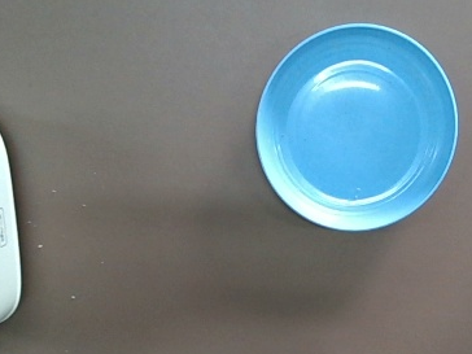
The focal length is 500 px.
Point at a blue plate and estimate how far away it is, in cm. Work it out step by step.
Position in the image: (358, 117)
Edge pixels: (357, 25), (357, 230)
Size in pixels = 230 - 25 = 205 px
Real size ≈ 19.7 cm
Depth = focal length * real size / size in pixels = 500 * 19.7 / 205 = 48.0 cm
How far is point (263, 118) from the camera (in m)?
0.487
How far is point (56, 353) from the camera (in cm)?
56.7
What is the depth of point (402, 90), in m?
0.498
